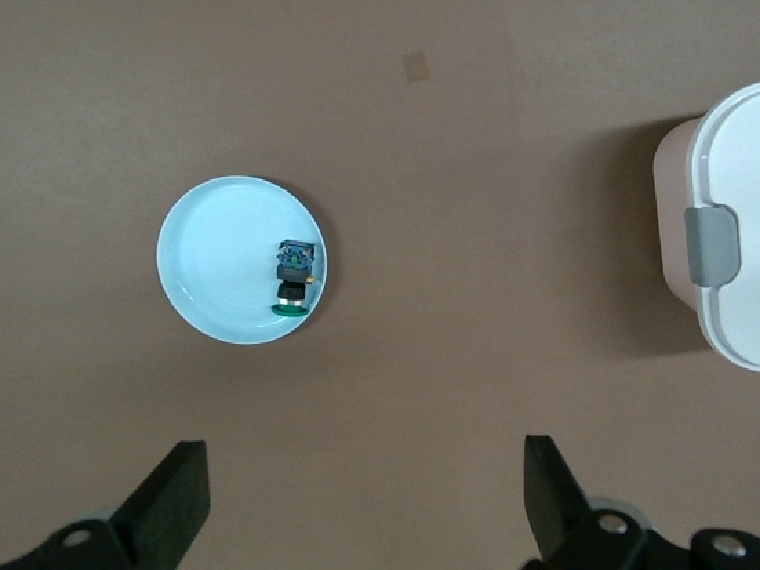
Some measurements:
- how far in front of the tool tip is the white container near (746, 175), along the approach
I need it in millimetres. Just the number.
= 259
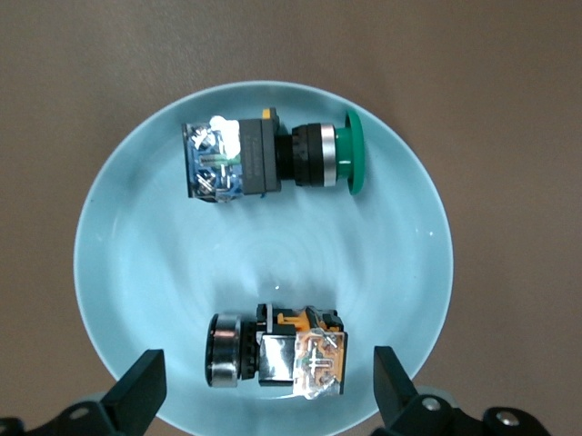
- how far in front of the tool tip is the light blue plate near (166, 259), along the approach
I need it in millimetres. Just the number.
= 27
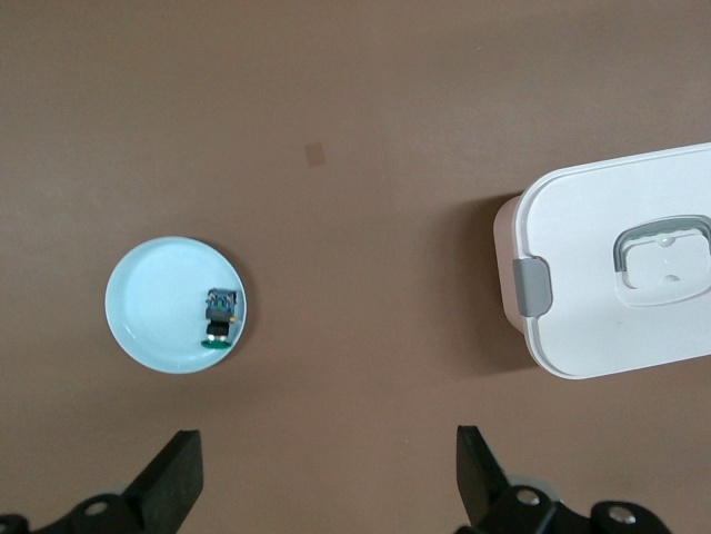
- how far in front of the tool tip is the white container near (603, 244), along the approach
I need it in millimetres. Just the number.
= 311
